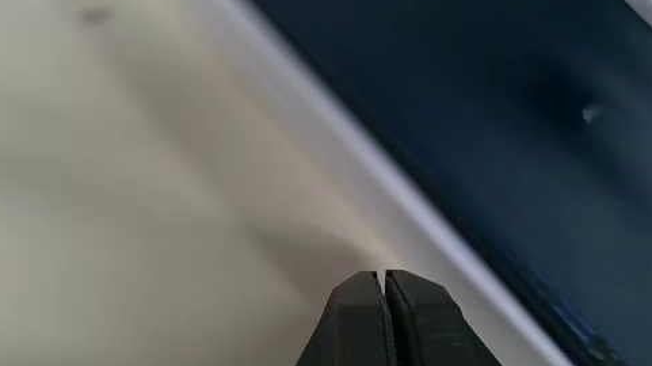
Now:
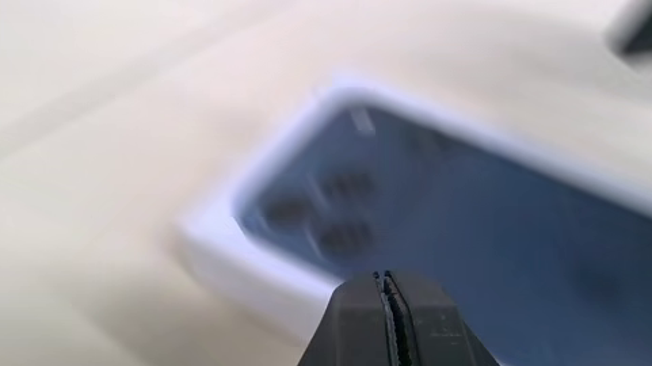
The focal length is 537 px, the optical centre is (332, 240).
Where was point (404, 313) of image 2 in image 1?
on the gripper
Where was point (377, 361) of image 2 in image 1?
on the gripper
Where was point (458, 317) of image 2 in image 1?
on the gripper
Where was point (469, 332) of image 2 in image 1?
on the gripper
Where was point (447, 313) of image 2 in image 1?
on the gripper
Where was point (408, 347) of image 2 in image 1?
on the gripper
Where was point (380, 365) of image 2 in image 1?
on the gripper
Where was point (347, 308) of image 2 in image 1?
on the gripper
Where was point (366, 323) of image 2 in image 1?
on the gripper
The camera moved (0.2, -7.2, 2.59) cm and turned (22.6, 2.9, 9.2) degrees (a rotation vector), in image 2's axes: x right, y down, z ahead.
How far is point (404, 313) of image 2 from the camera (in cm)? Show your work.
Same point in image 1: it moves with the camera, so can't triangulate
Estimated depth: about 7.5 cm
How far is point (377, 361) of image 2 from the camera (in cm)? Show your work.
Same point in image 1: it moves with the camera, so can't triangulate
Estimated depth: about 6.7 cm
